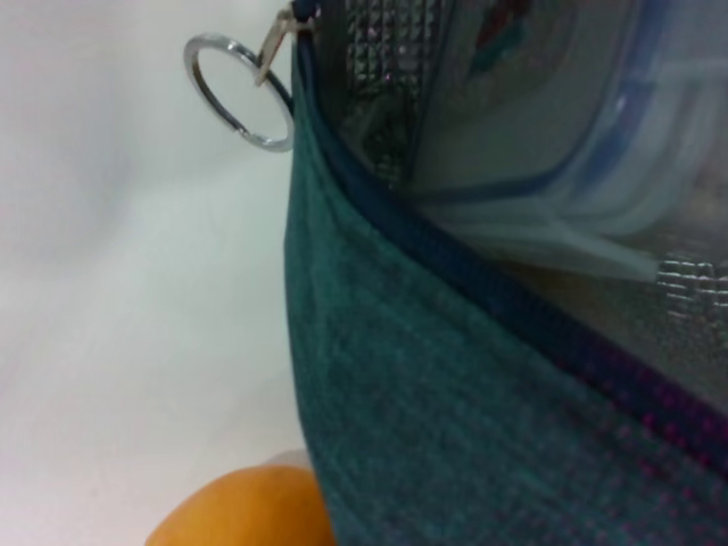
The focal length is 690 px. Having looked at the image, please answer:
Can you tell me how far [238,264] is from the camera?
0.254 m

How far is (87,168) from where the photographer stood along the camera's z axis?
26.4 centimetres

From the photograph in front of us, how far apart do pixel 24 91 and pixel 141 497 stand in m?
0.163

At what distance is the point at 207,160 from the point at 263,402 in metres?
0.094

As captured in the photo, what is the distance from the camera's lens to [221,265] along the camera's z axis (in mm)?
254

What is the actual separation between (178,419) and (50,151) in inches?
4.54

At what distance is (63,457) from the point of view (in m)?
0.239

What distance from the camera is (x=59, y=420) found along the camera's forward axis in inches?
9.55

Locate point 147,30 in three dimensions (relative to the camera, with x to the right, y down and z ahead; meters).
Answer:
(-0.089, -0.098, 0.277)

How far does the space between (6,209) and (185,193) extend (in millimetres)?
68

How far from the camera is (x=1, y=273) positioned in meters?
0.256

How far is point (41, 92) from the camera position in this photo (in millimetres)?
272

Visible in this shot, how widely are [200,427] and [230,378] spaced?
0.063 ft

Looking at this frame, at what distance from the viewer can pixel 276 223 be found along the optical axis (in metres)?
0.257

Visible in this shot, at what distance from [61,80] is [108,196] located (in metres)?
0.054

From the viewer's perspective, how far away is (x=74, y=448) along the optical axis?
24.0cm

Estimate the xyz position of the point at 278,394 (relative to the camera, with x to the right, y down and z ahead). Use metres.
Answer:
(-0.033, 0.041, 0.243)

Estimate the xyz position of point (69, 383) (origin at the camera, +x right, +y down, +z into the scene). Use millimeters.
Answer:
(-106, 38, 245)
